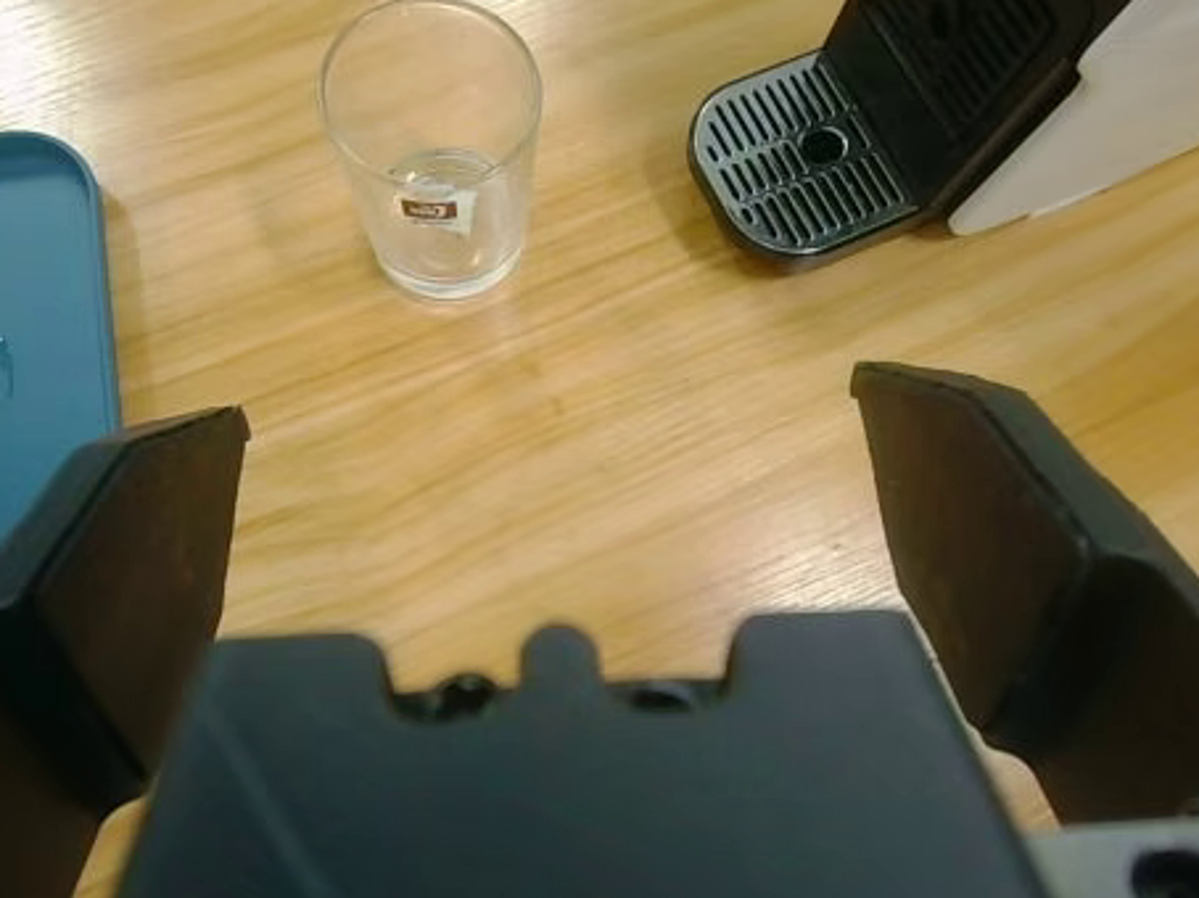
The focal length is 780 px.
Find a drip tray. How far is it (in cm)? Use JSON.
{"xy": [798, 180], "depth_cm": 31.6}
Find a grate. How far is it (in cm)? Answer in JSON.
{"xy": [962, 19], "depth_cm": 26.1}
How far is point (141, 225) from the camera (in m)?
0.323
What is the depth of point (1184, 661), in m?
0.067
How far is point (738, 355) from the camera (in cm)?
32.3
